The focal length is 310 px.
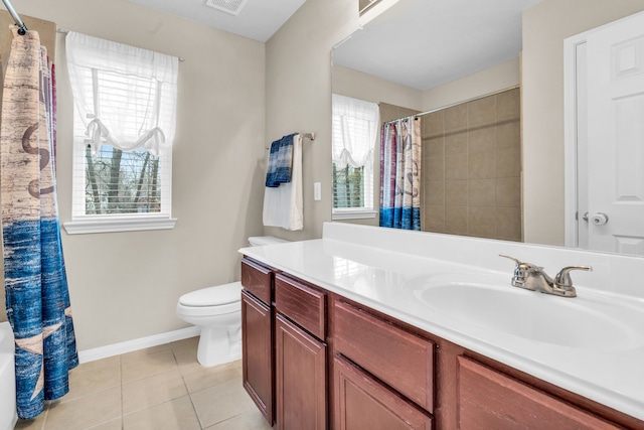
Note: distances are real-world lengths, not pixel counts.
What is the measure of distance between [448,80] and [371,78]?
49 centimetres

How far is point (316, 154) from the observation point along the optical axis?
7.19 feet

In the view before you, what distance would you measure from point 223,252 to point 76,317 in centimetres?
108

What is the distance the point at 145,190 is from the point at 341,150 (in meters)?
1.55

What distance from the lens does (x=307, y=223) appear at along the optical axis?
2301 millimetres

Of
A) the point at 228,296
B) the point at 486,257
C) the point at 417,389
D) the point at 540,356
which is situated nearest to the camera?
the point at 540,356

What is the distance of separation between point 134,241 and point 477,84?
240 centimetres

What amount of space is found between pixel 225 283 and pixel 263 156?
118cm

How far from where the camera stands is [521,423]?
55 cm

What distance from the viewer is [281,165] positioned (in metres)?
2.32

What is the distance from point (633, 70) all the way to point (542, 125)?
0.79 feet

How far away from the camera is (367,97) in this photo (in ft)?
5.75

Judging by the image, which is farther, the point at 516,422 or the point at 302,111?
the point at 302,111

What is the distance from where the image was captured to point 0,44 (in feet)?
6.16

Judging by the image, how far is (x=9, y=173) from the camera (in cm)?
161

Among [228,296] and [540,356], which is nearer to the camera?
[540,356]

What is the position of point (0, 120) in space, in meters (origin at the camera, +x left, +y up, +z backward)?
(1.91, 0.56, -1.86)

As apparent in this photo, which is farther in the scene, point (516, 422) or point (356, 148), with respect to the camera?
point (356, 148)

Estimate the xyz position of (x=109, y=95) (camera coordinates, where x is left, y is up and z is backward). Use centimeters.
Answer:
(147, 82, -216)

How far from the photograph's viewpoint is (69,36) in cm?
203

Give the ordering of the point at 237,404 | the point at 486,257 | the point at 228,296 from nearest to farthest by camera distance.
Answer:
the point at 486,257 < the point at 237,404 < the point at 228,296

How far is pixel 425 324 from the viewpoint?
0.71 m

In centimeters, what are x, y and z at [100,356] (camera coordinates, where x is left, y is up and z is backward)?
(158, -101, -223)
